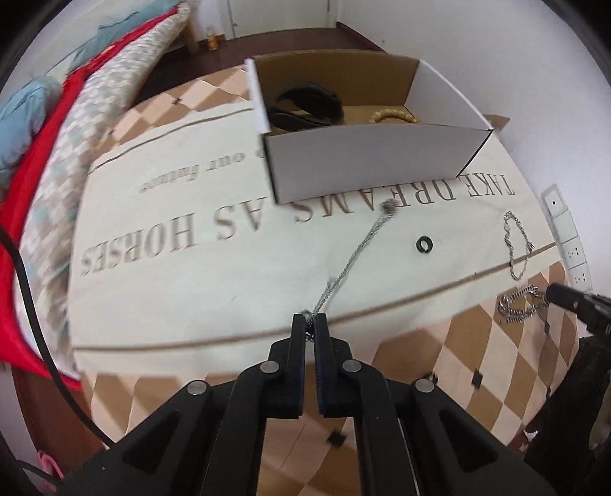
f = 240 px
(1) Pick the farther one: the point at [275, 60] or the point at [142, 144].
A) the point at [275, 60] B) the point at [142, 144]
Solution: B) the point at [142, 144]
(2) am i right that the point at [170, 148] is further from camera than the point at [369, 324]
A) No B) Yes
Solution: B) Yes
(3) Where along the depth axis is the point at [412, 374], counting from the camera?
A) 138 millimeters B) 79 millimeters
Solution: A) 138 millimeters
(4) is the point at [290, 79] further away than 400 millimeters from cam
A) No B) Yes
Solution: A) No
(5) Under 71 millimeters from the camera, the point at [131, 342]?
A) Yes B) No
Solution: B) No
